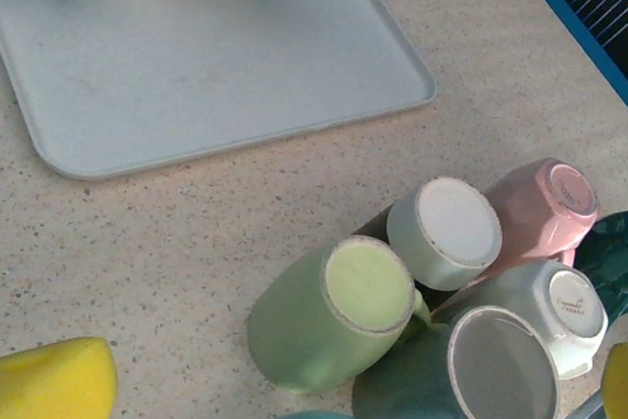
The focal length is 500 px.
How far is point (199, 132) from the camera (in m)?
0.391
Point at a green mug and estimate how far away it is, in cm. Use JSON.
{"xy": [345, 301], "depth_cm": 25.8}
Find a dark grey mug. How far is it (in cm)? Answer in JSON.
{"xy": [467, 390], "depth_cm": 24.9}
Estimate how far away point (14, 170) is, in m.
0.321
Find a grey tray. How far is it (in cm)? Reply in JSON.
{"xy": [190, 60], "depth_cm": 42.3}
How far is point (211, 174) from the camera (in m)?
0.379
